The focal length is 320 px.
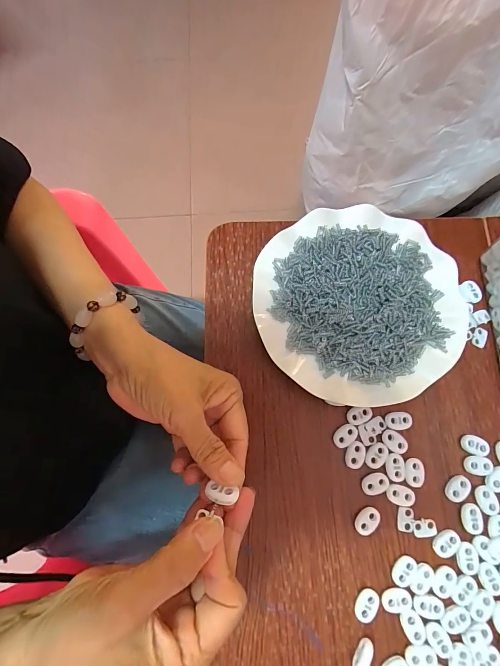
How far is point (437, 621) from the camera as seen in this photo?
0.247 metres

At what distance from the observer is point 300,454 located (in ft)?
0.929

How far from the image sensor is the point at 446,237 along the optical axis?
1.114 feet

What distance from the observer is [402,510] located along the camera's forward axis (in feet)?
0.882

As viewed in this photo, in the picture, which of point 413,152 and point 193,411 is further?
point 413,152

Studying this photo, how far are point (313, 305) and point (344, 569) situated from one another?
220mm

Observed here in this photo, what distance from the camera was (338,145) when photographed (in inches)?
21.93

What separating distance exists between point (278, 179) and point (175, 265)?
0.447 metres

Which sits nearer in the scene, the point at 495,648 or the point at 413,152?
the point at 495,648

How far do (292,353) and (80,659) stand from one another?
0.225m

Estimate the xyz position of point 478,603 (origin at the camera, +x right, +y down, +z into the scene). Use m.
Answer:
(0.175, 0.208, 0.249)

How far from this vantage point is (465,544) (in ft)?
0.853

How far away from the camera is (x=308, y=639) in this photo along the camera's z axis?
0.819ft

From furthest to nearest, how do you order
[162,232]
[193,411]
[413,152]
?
[162,232]
[413,152]
[193,411]

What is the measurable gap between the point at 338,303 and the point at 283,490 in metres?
0.172

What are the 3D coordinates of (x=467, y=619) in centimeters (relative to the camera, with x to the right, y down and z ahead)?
(16.5, 21.8, 24.6)

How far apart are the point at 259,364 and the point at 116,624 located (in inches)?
7.75

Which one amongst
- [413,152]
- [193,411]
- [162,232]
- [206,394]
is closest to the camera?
[193,411]

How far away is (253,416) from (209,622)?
14.6 cm

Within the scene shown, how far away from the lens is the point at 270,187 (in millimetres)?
1073

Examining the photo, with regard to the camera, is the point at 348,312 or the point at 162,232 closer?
the point at 348,312

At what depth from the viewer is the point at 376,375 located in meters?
0.279

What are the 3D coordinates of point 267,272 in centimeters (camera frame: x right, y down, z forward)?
(1.7, -5.6, 30.1)
